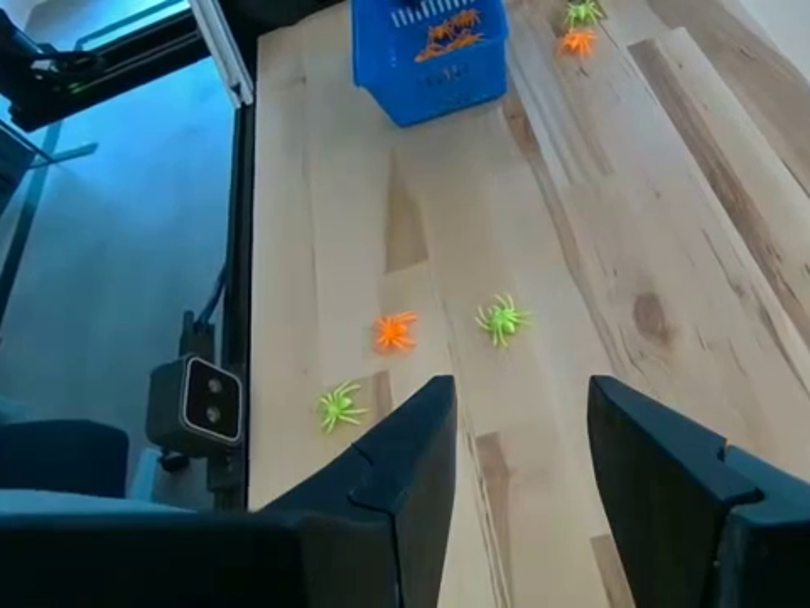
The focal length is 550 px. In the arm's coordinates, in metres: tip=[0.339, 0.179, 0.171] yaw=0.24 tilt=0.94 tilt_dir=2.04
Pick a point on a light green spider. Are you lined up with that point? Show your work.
Light green spider: pixel (503, 320)
Spot straight below the gripper: (618, 534)
Offset right in the picture: about -0.051 m
Offset up in the picture: about 0.122 m
Picture right, in the arm's axes = (cos(yaw), sin(yaw)) = (cos(0.24), sin(0.24)) = (0.971, 0.238)
Picture up, in the arm's axes = (-sin(yaw), cos(yaw)) = (-0.238, 0.971)
Move = offset right * picture right + offset up * picture up = -0.051 * (0.971, 0.238) + 0.122 * (-0.238, 0.971) = (-0.079, 0.106) m
Goal = tip + move = (0.339, 0.179) + (-0.079, 0.106) = (0.260, 0.285) m
Length of the move = sqrt((-0.079)^2 + 0.106^2) = 0.132 m
Lined up (within 0.02 m)? 0.132 >= 0.02, so no
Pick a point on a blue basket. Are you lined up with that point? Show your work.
Blue basket: pixel (421, 90)
Spot straight below the gripper: (618, 534)
Offset right in the picture: about -0.097 m
Offset up in the picture: about 0.301 m
Picture right, in the arm's axes = (cos(yaw), sin(yaw)) = (cos(0.24), sin(0.24)) = (0.971, 0.238)
Picture up, in the arm's axes = (-sin(yaw), cos(yaw)) = (-0.238, 0.971)
Move = offset right * picture right + offset up * picture up = -0.097 * (0.971, 0.238) + 0.301 * (-0.238, 0.971) = (-0.166, 0.269) m
Goal = tip + move = (0.339, 0.179) + (-0.166, 0.269) = (0.173, 0.448) m
Length of the move = sqrt((-0.166)^2 + 0.269^2) = 0.316 m
Lined up (within 0.02 m)? 0.316 >= 0.02, so no
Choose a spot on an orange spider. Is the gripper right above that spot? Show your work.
Orange spider: pixel (394, 336)
Spot straight below the gripper: (618, 534)
Offset right in the picture: about -0.120 m
Offset up in the picture: about 0.120 m
Picture right, in the arm's axes = (cos(yaw), sin(yaw)) = (cos(0.24), sin(0.24)) = (0.971, 0.238)
Picture up, in the arm's axes = (-sin(yaw), cos(yaw)) = (-0.238, 0.971)
Move = offset right * picture right + offset up * picture up = -0.120 * (0.971, 0.238) + 0.120 * (-0.238, 0.971) = (-0.145, 0.088) m
Goal = tip + move = (0.339, 0.179) + (-0.145, 0.088) = (0.194, 0.267) m
Length of the move = sqrt((-0.145)^2 + 0.088^2) = 0.170 m
Lined up (within 0.02 m)? 0.170 >= 0.02, so no
